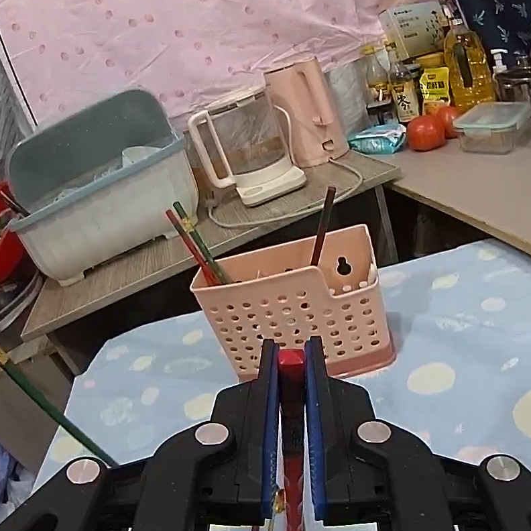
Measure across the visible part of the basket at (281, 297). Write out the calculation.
True span ≈ 17.8 cm
Opposite edges: (216, 334), (381, 294)
Span in the image = √((381 - 216)² + (334 - 294)²) = 170 px
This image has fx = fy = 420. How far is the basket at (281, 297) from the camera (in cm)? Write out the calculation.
Depth = focal length · true span / span in the image = 420 · 17.8 / 170 = 44.0 cm
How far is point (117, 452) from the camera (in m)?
0.42
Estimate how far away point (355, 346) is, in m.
0.43
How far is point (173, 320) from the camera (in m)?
0.66
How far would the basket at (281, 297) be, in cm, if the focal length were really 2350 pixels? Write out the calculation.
Depth = focal length · true span / span in the image = 2350 · 17.8 / 170 = 246.1 cm
